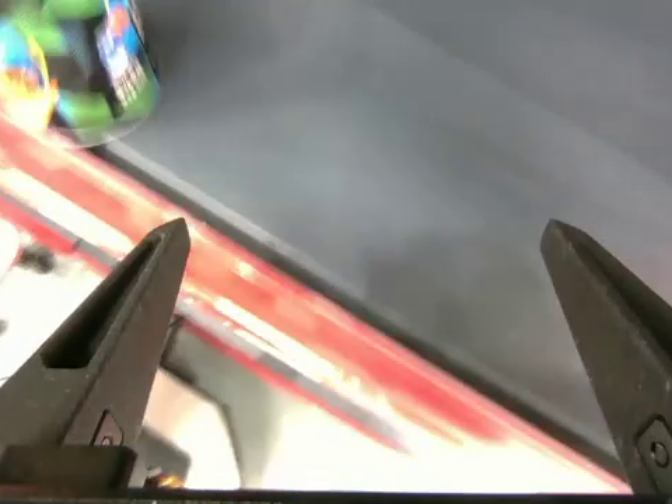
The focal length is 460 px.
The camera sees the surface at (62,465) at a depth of 6.1 centimetres.
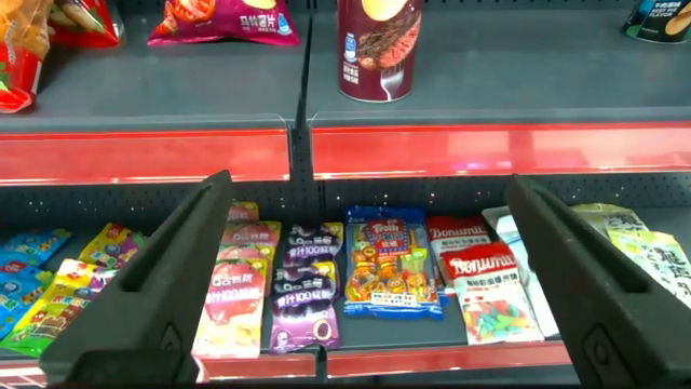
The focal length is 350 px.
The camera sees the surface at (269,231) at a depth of 68.6 centimetres.
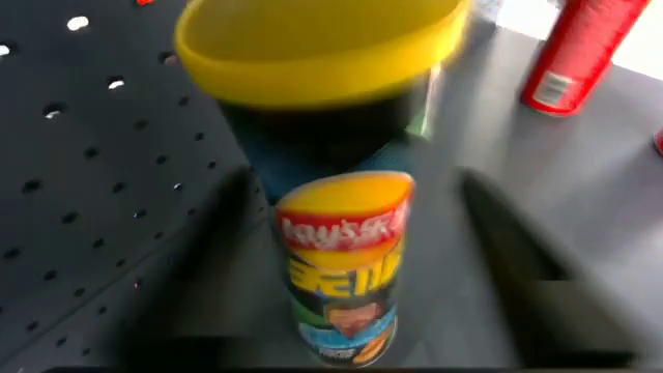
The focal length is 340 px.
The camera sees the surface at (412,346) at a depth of 21.8 centimetres.
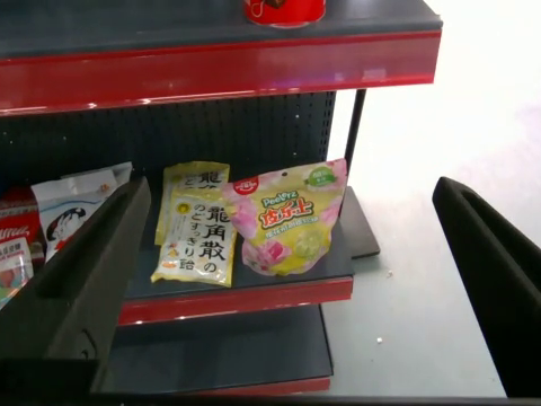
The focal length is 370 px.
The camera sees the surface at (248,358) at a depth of 91.6 centimetres.
